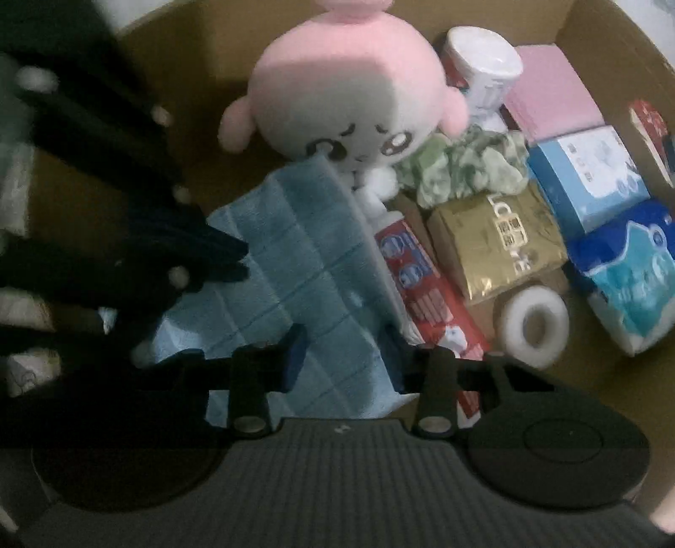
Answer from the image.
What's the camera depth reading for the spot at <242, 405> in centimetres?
about 7.1 cm
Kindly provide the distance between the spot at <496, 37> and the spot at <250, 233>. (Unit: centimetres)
about 18.2 cm
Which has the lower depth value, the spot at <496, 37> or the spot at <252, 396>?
the spot at <252, 396>
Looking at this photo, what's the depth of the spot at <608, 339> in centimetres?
about 16.7 cm
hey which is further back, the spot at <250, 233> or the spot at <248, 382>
the spot at <250, 233>
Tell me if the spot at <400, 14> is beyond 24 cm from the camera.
no
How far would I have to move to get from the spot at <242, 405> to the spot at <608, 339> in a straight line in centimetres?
about 24.2 cm
